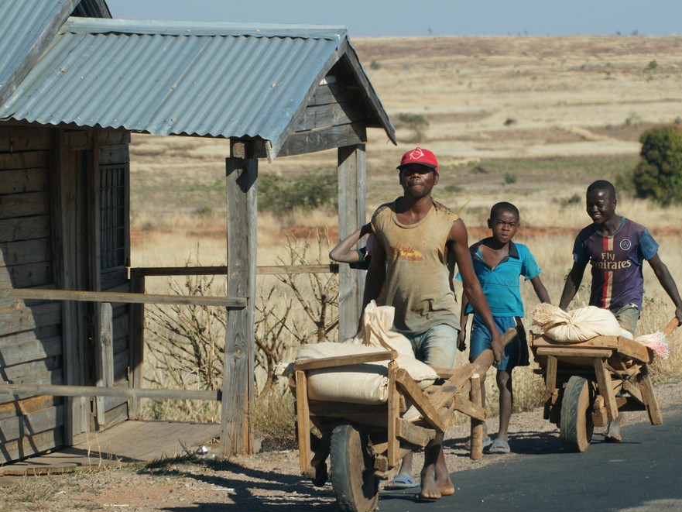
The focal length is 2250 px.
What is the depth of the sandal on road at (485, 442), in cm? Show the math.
Opposite edges: (461, 444), (492, 440)
Real size ≈ 25.0 cm
Size in pixels = √((492 - 461)² + (444 - 440)²) = 31 px
Depth = focal length × real size / size in pixels = 2250 × 25.0 / 31 = 1814.5 cm
